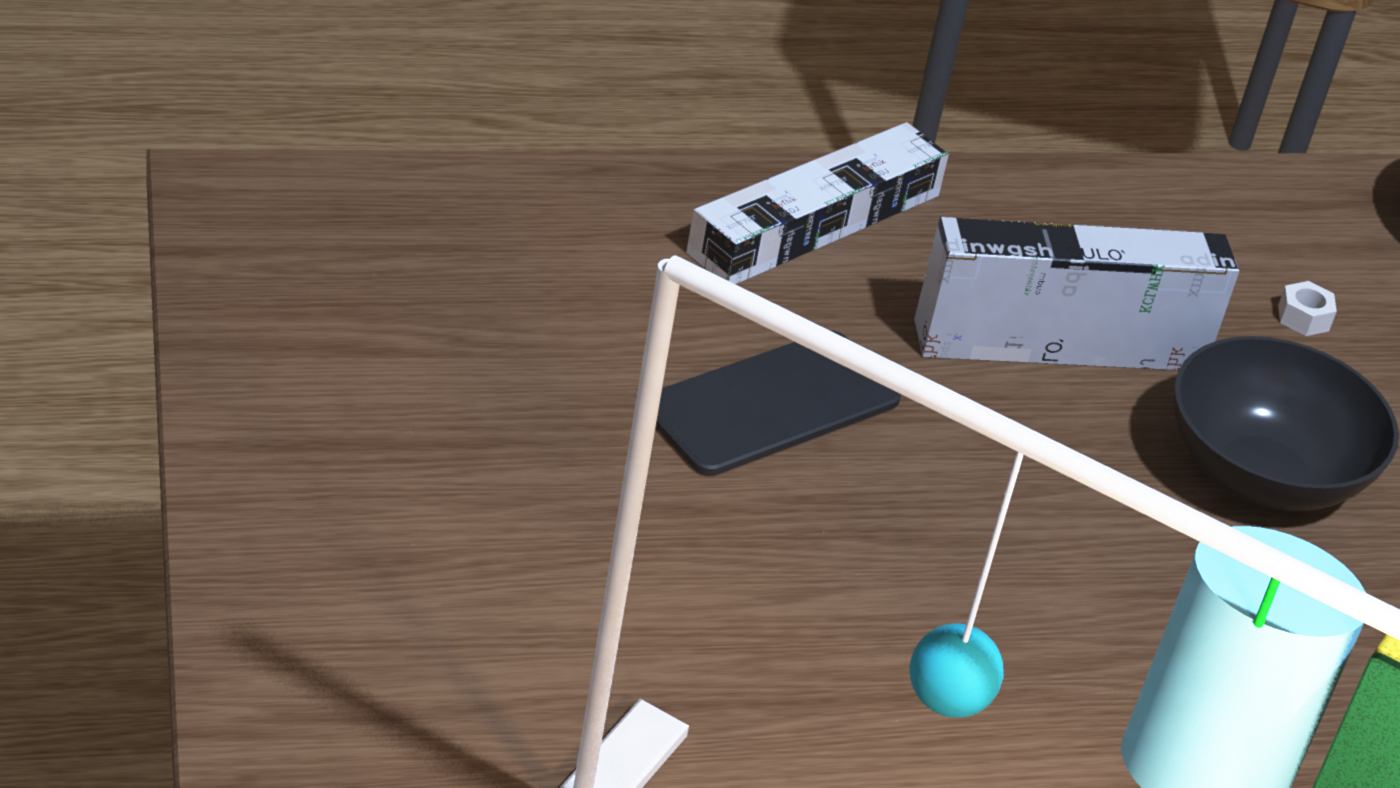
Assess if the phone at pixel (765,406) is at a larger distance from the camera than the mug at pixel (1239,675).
Yes.
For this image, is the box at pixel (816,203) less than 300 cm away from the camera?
Yes.
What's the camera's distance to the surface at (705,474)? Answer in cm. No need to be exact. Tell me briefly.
Estimated at 152 cm.
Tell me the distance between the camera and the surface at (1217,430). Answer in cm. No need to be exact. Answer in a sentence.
It's about 160 cm away.
